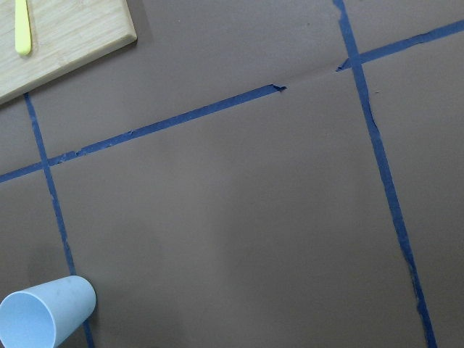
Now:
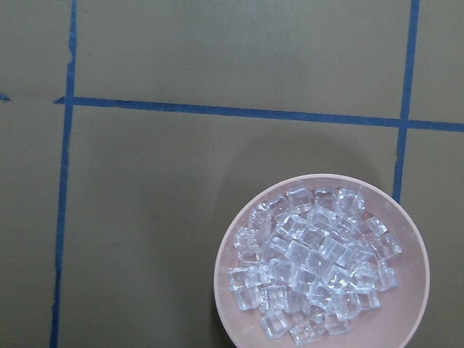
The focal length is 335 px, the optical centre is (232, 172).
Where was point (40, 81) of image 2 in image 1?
[314, 53]
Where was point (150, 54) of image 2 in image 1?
out of view
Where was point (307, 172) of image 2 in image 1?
out of view
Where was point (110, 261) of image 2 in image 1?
out of view
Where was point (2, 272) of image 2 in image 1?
[339, 282]
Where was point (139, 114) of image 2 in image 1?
[450, 40]
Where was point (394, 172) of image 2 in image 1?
out of view
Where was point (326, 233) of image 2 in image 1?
out of view
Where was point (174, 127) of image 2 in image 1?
out of view
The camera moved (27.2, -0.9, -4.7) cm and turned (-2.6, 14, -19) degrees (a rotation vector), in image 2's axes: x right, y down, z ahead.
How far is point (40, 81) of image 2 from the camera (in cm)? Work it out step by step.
Match in image 1: (314, 53)
Lens distortion: small
Corrected for the turn = (314, 53) rotated by (2.6, -14, 19) degrees = (268, 61)
Parallax in x = 268 - 40 = 228 px
Pixels from centre = 268 - 232 = 36 px
Depth = (focal length * move right - pixels from centre * move ahead) / parallax = (335 * 27.2 - 36 * (-4.7)) / 228 = (9112 - (-169.2)) / 228 = 9281.2 / 228 = 40.7 cm
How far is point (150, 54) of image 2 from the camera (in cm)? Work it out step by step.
Match in image 1: out of view, so can't triangulate
Depth ~ 40.3 cm
